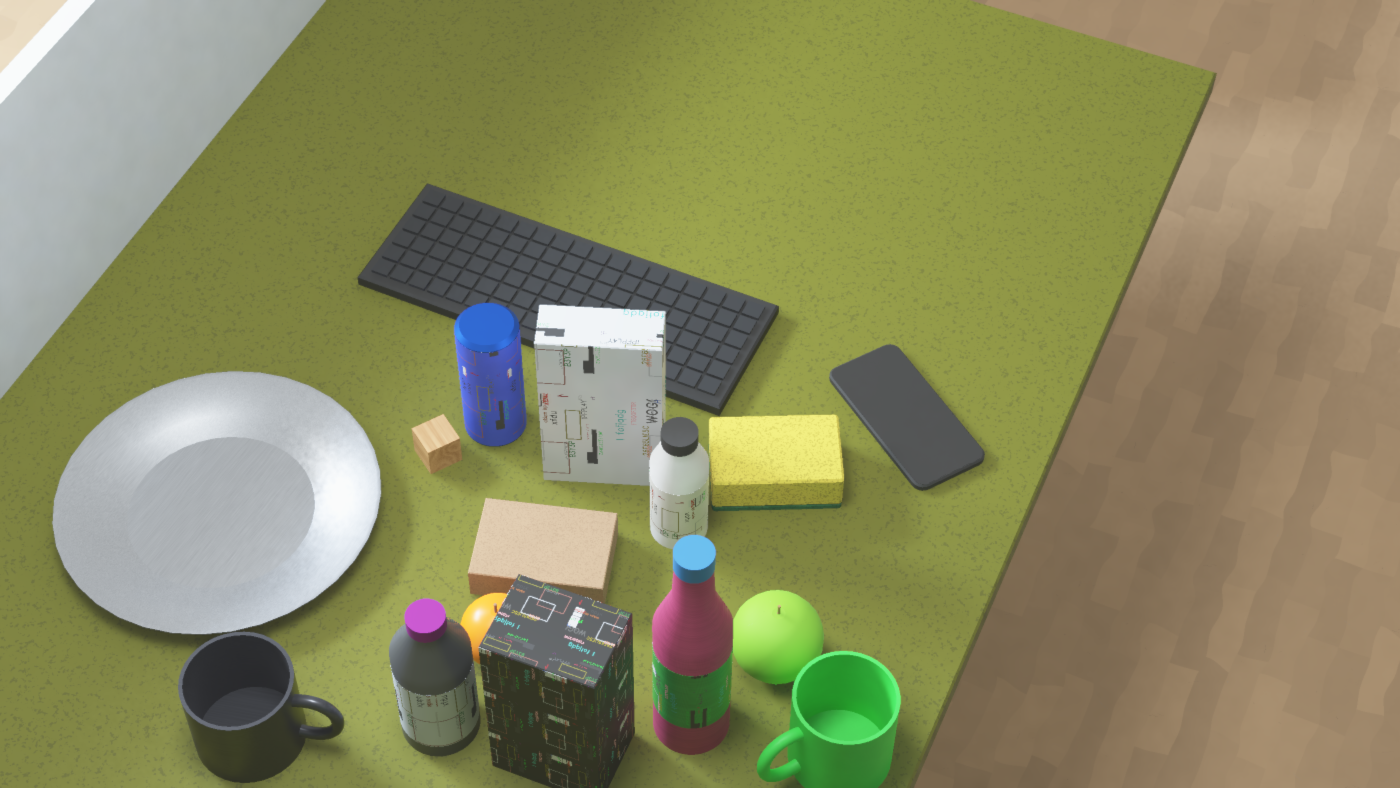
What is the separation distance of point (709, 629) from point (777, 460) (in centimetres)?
27.9

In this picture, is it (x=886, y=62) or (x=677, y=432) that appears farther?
(x=886, y=62)

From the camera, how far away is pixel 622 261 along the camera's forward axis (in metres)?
2.04

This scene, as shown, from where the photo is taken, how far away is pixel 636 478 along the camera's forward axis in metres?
1.90

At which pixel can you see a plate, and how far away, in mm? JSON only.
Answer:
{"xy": [216, 502], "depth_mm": 1885}

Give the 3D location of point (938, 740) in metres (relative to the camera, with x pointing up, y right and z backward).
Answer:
(-0.379, 0.261, -2.466)

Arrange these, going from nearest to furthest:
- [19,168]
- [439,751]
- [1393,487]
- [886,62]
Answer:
1. [439,751]
2. [19,168]
3. [886,62]
4. [1393,487]

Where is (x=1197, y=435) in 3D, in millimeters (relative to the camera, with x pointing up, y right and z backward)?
(-50, 603, -2735)

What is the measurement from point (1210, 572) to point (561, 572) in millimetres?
1064

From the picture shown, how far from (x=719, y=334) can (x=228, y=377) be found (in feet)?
1.40

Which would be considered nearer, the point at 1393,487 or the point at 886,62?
the point at 886,62

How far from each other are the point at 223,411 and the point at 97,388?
0.396ft

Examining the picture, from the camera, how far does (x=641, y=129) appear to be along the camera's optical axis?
2173mm

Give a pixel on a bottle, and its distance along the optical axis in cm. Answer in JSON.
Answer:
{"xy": [678, 483], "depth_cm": 179.5}

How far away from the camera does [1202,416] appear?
2.75 meters

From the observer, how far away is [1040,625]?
8.402ft

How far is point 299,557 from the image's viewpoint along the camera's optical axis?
1.85m

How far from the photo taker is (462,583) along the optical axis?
184.2 centimetres

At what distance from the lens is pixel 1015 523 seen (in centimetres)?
188.6
